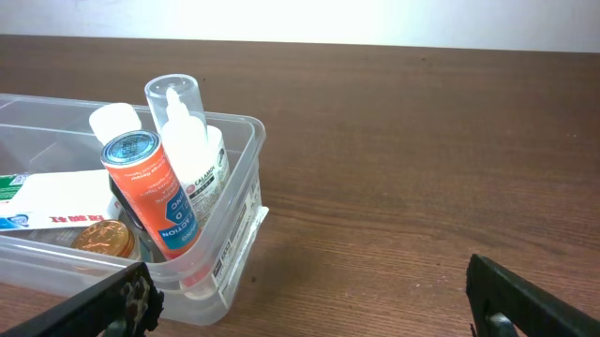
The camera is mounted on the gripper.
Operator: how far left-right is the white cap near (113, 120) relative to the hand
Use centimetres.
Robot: Approximately 12.9 centimetres to the left.
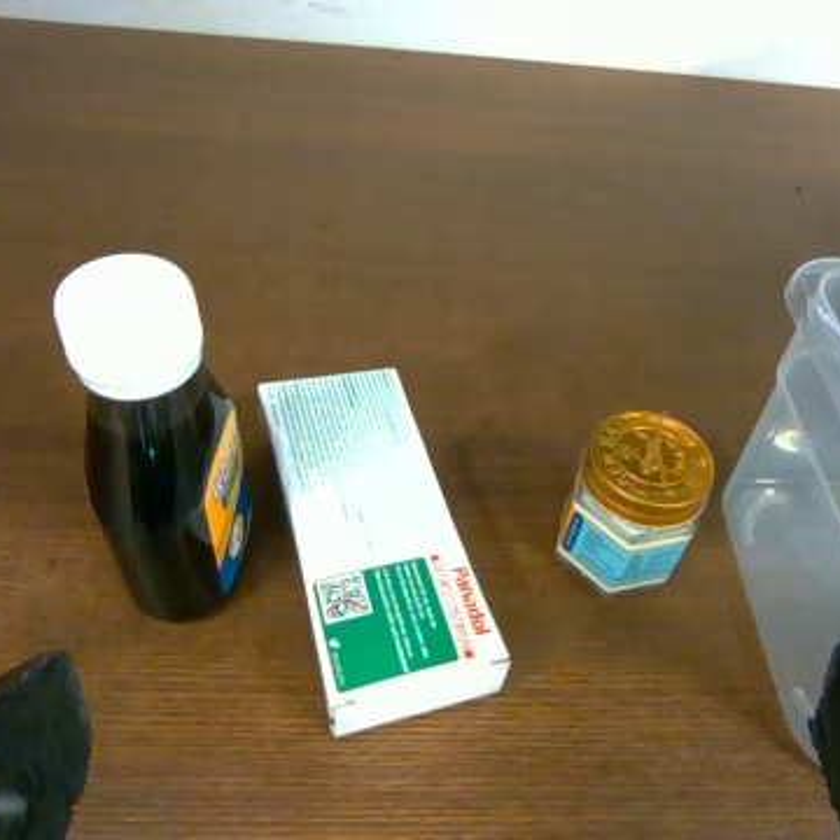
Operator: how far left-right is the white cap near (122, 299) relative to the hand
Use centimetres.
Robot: Approximately 7.5 centimetres to the left.
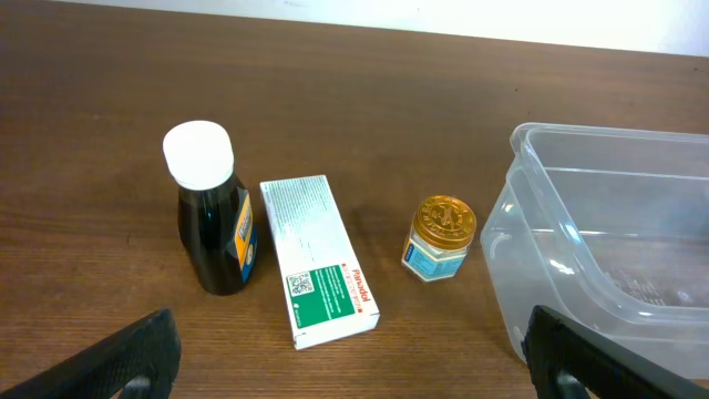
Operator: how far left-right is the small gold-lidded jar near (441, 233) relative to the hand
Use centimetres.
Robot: Approximately 5.5 centimetres to the right.
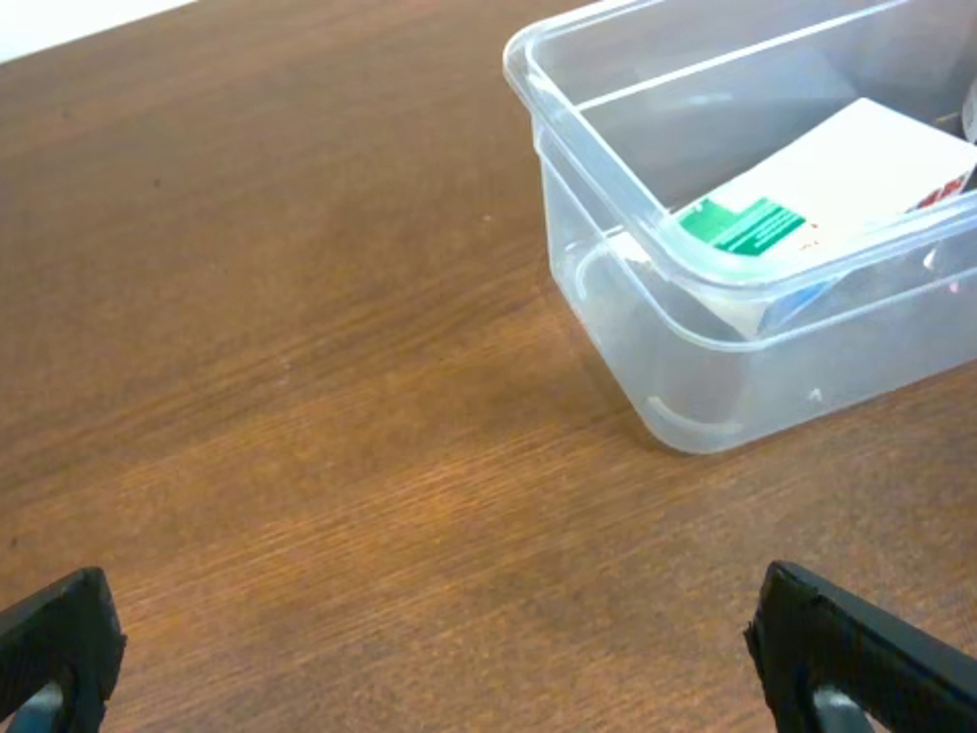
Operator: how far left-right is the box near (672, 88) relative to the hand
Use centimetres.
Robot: Approximately 8.7 centimetres to the right.
